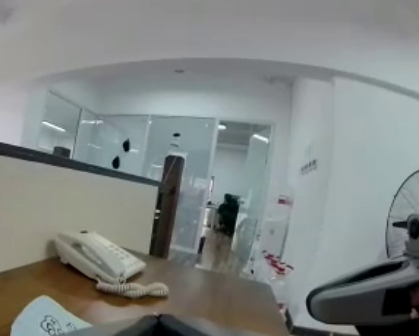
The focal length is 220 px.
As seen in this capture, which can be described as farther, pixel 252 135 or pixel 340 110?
pixel 252 135

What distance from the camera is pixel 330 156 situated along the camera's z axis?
1.83 m

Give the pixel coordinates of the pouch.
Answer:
(46,320)

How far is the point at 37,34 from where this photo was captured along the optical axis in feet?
8.01

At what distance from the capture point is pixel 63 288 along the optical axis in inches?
13.25

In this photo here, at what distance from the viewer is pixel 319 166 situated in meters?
2.03

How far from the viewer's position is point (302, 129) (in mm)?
2907

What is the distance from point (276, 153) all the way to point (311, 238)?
2.04 m

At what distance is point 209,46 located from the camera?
2.01 m

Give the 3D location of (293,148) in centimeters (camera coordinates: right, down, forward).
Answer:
(121.0, -28.9, 323.7)

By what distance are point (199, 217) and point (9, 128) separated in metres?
3.35

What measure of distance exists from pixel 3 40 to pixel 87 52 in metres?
2.16

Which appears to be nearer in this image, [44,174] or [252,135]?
[44,174]

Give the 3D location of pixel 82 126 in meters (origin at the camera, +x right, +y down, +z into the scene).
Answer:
(-2.480, -0.910, 3.987)

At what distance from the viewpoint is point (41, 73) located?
2325 mm

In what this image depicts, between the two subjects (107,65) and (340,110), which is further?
(107,65)

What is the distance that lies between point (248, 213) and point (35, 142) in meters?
3.78

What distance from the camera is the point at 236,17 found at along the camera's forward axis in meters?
2.02
